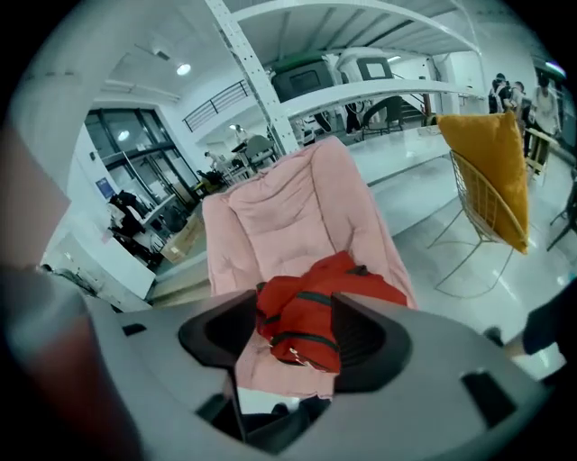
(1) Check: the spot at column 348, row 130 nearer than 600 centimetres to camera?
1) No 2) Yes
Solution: 2
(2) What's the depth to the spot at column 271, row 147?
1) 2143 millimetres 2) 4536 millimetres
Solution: 1
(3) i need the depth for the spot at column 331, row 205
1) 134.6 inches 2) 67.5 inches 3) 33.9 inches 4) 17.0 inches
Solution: 4
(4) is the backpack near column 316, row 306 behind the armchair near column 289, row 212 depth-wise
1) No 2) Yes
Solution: 1
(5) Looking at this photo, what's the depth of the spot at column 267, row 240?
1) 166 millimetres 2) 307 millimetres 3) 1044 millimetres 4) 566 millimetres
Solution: 4
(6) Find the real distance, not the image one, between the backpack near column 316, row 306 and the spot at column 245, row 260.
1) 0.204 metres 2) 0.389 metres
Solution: 2
